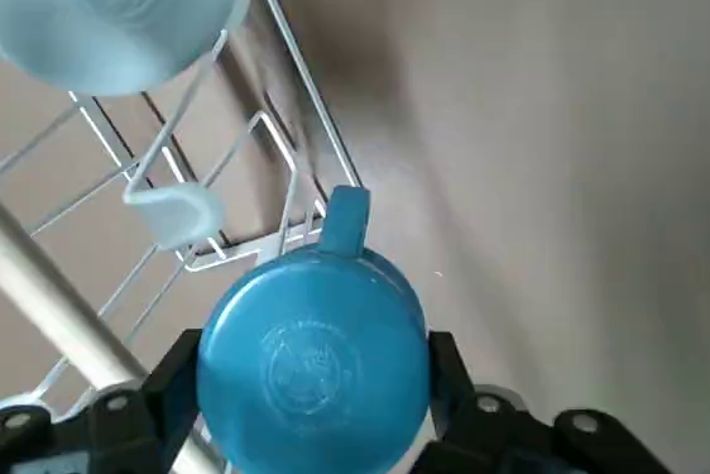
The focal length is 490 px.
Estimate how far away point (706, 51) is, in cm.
26.5
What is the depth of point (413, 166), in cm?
30.5
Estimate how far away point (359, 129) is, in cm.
29.4
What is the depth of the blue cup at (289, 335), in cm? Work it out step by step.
Actual size ≈ 5.9 cm
Opposite edges: (201, 335), (426, 335)
Size in the image = 426 − 201 = 225 px
Distance from the camera = focal length × actual size ÷ size in the image = 490 × 5.9 ÷ 225 = 12.8 cm
